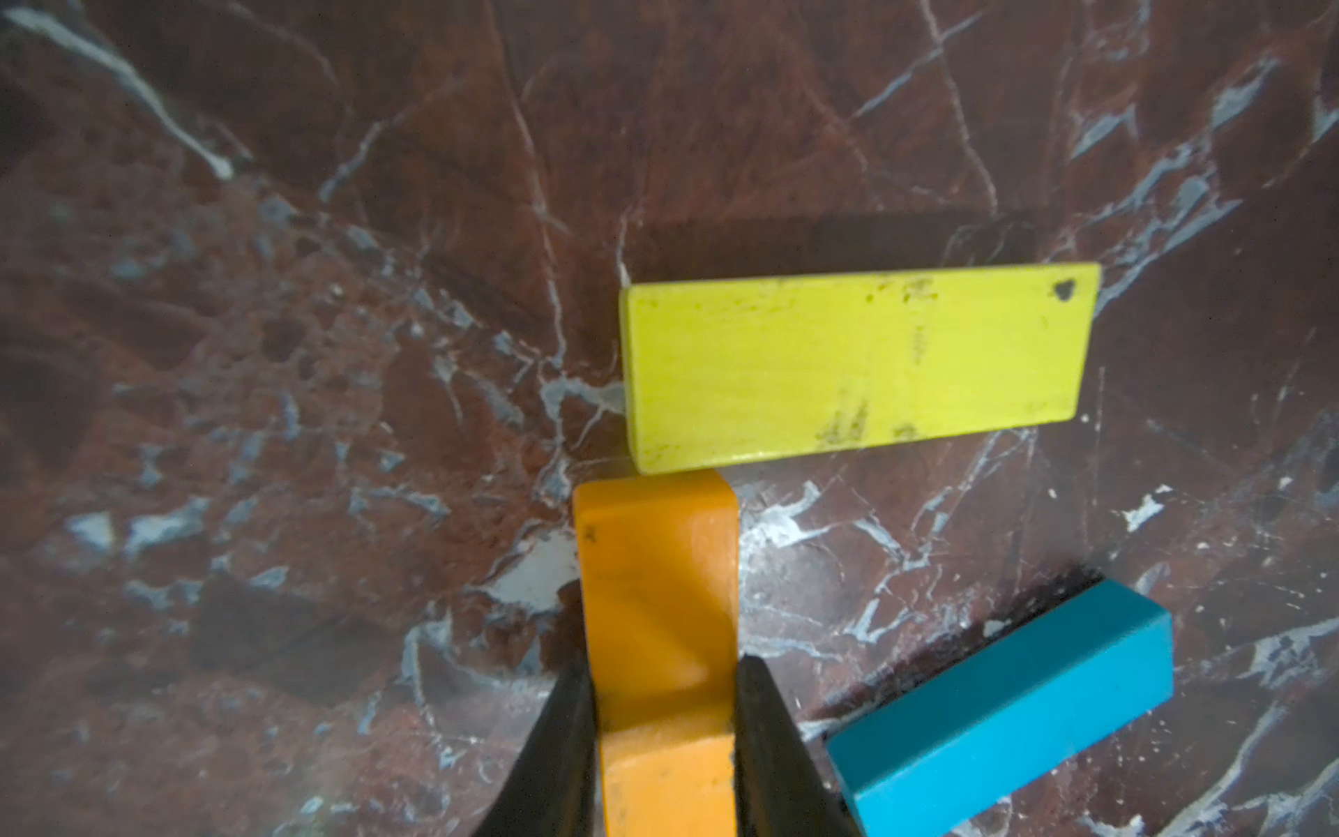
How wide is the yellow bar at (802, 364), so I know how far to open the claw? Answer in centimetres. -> About 2.9 cm across.
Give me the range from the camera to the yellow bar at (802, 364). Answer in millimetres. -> Estimated at 79 mm.
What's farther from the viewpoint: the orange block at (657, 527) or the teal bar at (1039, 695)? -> The teal bar, it's more distant.
